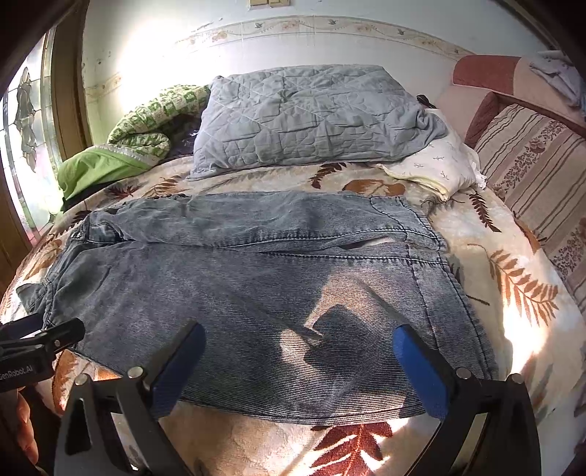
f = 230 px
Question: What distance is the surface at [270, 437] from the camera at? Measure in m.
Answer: about 0.116 m

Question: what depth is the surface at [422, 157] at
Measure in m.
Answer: about 0.410 m

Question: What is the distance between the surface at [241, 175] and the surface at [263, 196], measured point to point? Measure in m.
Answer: about 0.151 m

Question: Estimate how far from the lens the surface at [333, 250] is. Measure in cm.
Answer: about 23.8 cm

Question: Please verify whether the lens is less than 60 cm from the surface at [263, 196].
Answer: yes

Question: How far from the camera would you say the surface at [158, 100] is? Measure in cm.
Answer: about 48.8 cm

